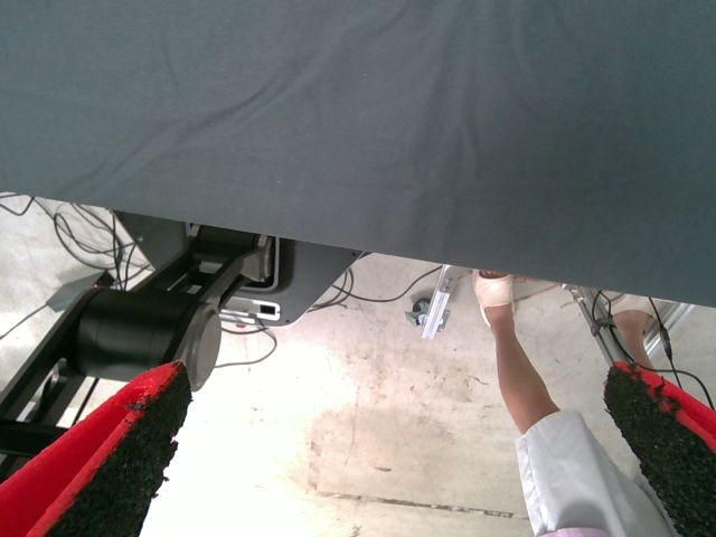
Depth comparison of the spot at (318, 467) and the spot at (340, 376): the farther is the spot at (318, 467).
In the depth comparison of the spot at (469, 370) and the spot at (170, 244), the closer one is the spot at (170, 244).
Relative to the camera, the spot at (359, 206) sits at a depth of 26 cm.
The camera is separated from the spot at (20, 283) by 136 cm.
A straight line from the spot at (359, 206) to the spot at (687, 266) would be 21 cm long.
